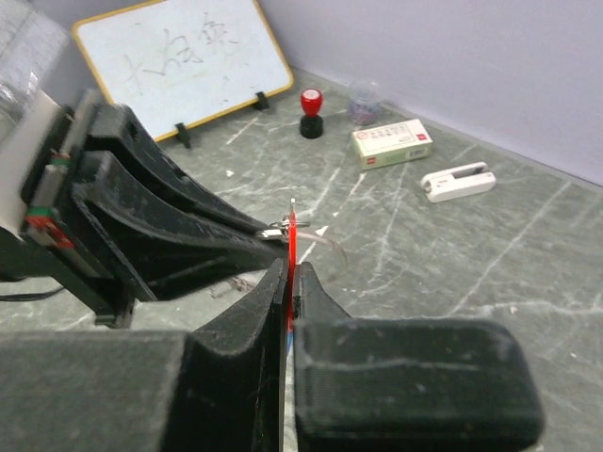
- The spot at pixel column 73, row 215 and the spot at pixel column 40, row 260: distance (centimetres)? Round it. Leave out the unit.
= 3
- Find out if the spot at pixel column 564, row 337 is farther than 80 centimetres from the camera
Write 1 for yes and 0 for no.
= 0
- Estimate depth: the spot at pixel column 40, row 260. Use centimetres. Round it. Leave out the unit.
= 15
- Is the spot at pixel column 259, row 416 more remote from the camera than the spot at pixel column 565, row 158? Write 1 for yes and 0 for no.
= 0
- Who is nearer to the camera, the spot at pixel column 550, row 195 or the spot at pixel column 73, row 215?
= spot at pixel column 73, row 215
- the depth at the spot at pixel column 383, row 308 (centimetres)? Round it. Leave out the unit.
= 46
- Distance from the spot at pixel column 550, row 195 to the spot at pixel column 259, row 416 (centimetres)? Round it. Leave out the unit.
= 62
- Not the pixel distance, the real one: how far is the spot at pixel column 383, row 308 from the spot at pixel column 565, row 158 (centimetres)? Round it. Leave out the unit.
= 39
